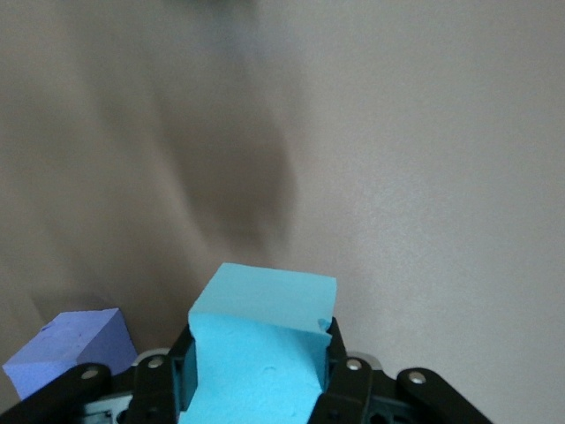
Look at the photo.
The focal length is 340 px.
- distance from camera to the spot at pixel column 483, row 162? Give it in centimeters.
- I'd say 23.6 centimeters.
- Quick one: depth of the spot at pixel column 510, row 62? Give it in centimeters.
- Approximately 21.3 centimeters.
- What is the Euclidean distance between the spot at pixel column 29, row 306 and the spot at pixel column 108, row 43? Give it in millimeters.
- roughly 239 millimeters
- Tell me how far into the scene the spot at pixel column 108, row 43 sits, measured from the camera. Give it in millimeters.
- Depth: 224 millimeters.
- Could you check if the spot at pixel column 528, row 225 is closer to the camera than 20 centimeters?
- nope
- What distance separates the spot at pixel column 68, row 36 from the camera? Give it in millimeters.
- It's about 224 millimeters away.
